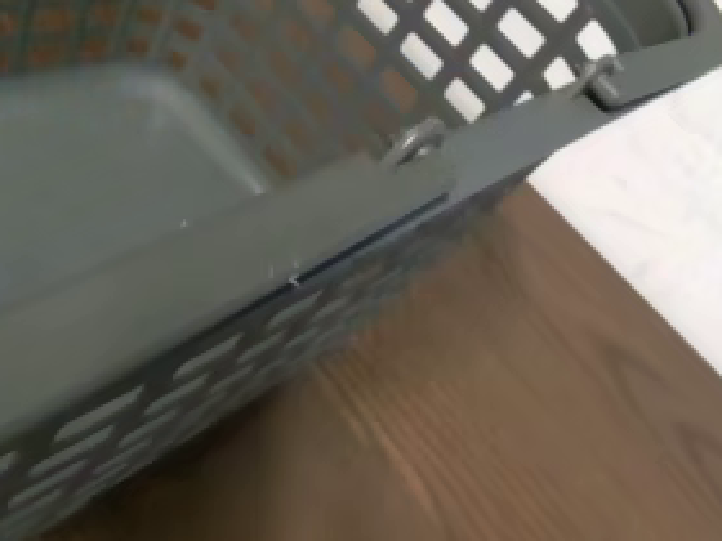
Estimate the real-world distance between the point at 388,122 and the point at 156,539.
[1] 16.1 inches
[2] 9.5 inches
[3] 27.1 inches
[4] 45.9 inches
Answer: 2
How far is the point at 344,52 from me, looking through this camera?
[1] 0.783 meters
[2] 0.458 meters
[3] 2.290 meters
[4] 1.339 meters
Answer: 2
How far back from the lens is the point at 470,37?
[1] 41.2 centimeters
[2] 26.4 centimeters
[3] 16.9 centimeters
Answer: 1
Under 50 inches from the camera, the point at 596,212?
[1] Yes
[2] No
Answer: 1
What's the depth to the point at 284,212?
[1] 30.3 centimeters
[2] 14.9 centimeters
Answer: 2
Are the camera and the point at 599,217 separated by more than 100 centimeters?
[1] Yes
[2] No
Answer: 2
